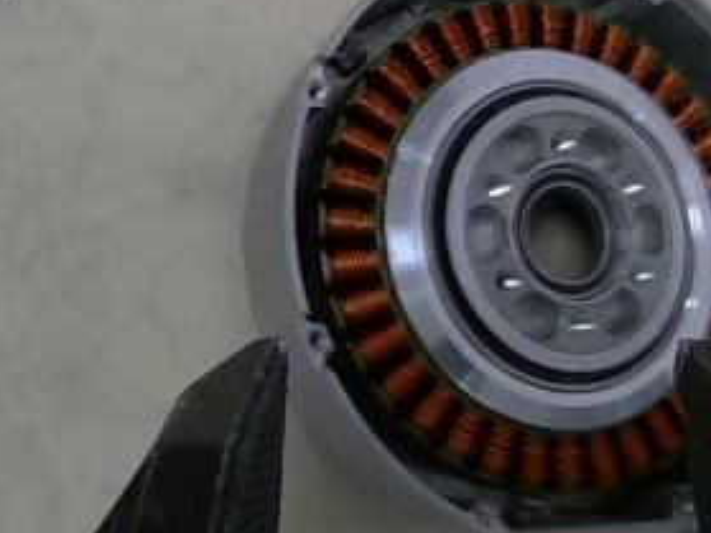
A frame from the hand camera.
The spot at <98, 205> appears at a camera distance of 14.5 cm.
The spot at <258, 503> is at a depth of 8.3 cm.
The distance of the spot at <98, 205> from the spot at <327, 207> is about 3.4 cm.
In this image, the depth of the spot at <459, 442> is roughly 13.5 cm.
Measured from the camera, the closer of the spot at <694, 75> and the spot at <327, 207> is the spot at <327, 207>.
